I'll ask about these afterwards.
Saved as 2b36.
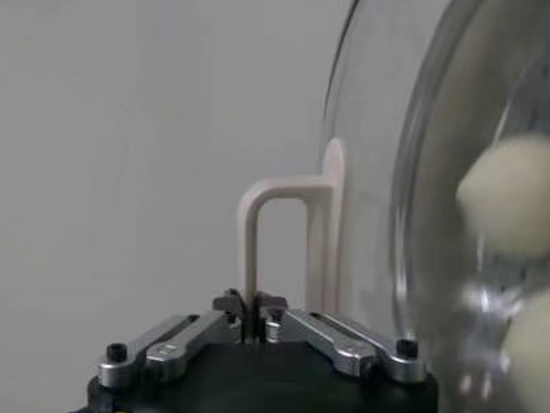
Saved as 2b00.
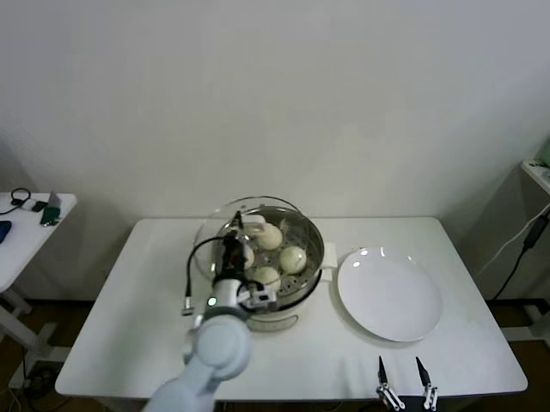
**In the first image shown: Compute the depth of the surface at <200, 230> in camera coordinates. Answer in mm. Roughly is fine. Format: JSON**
{"value_mm": 516}

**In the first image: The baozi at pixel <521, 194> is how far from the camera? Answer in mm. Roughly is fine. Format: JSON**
{"value_mm": 279}

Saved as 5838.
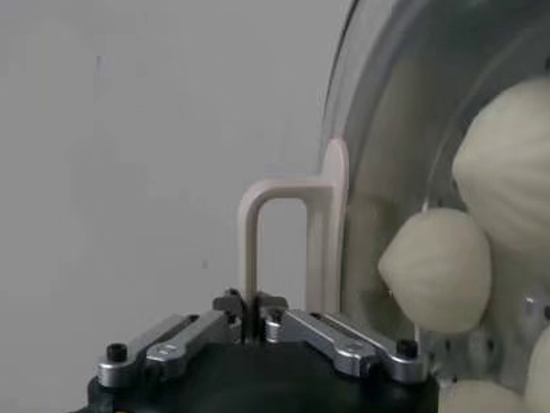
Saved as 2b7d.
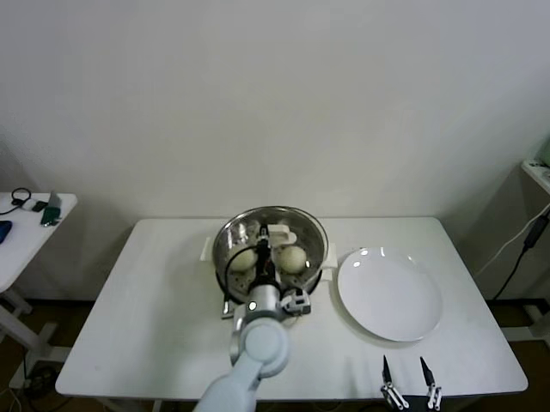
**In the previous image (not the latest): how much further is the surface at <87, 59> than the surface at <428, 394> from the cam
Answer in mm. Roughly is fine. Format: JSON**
{"value_mm": 310}

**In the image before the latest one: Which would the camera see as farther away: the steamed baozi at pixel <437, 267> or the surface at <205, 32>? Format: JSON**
{"value": "surface at <205, 32>"}

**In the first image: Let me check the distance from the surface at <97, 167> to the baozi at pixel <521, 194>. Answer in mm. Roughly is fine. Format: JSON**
{"value_mm": 421}

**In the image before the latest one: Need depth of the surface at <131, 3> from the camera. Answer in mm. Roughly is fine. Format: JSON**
{"value_mm": 456}

